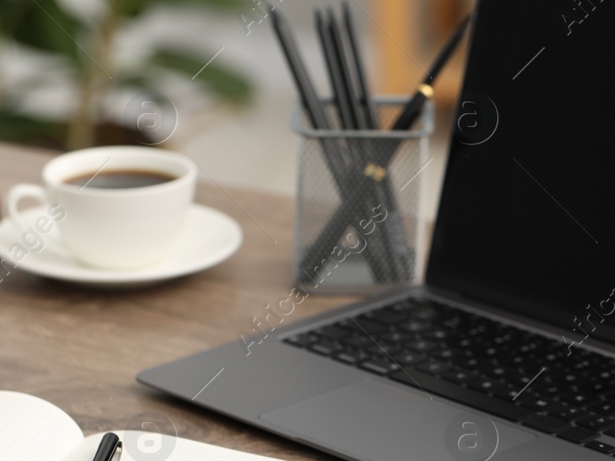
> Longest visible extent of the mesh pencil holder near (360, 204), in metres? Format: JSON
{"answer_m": 0.111}
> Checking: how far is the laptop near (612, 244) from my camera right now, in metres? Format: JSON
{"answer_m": 0.961}
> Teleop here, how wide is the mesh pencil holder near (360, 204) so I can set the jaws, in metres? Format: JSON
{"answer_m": 0.070}
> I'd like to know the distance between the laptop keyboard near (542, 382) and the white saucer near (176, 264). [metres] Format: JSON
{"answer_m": 0.249}
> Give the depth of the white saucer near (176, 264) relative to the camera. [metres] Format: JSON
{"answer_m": 1.066}
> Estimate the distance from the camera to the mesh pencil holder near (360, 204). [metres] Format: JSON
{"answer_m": 1.048}
